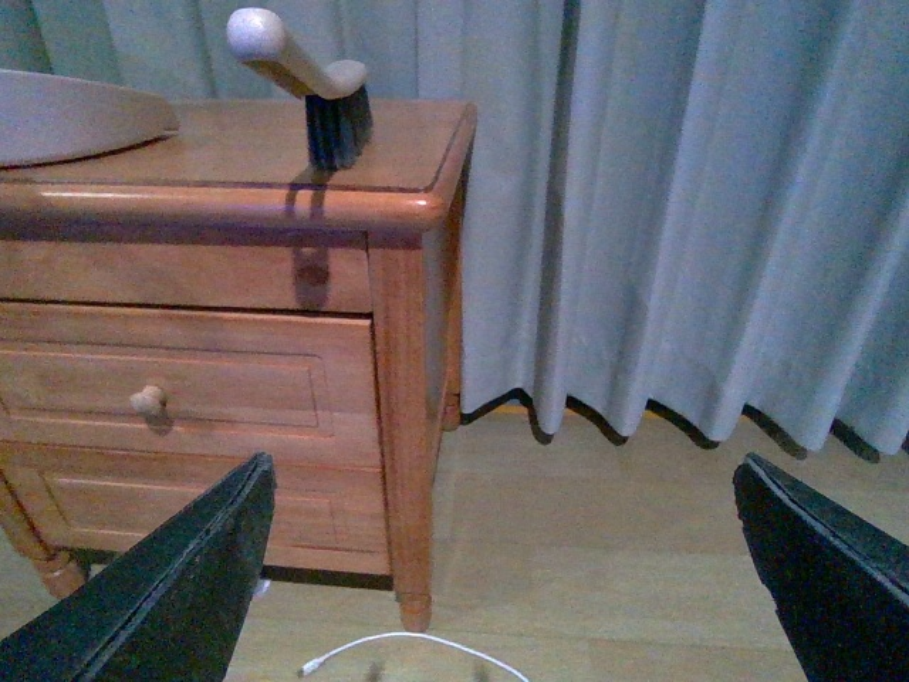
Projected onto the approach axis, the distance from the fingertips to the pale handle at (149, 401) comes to 11.7 inches.
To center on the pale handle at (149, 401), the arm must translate left.
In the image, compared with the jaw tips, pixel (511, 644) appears lower.
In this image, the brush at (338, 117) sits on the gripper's left.
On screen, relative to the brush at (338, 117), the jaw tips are lower.
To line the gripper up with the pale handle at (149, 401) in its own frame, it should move 10.2 inches to the left and 7.8 inches down.
